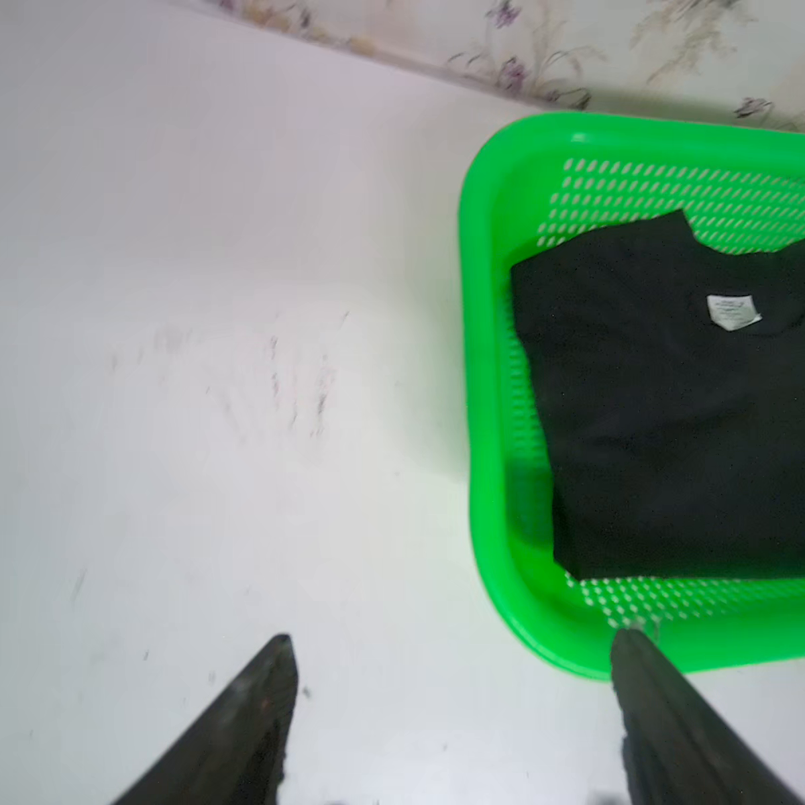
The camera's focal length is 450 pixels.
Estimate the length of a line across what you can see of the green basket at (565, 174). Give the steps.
Physical span ≈ 26.3 cm
Opposite edges: (758, 130), (803, 655)
Span in pixels = √((803 - 758)² + (655 - 130)²) = 527 px
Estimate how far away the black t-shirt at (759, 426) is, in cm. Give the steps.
Physical span ≈ 20.9 cm
Opposite edges: (747, 253), (770, 576)
Span in pixels = √((770 - 747)² + (576 - 253)²) = 324 px
Depth = focal length × physical span / span in pixels = 450 × 20.9 / 324 = 29.0 cm
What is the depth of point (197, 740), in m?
0.066
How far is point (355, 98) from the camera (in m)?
0.331
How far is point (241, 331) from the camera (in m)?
0.287
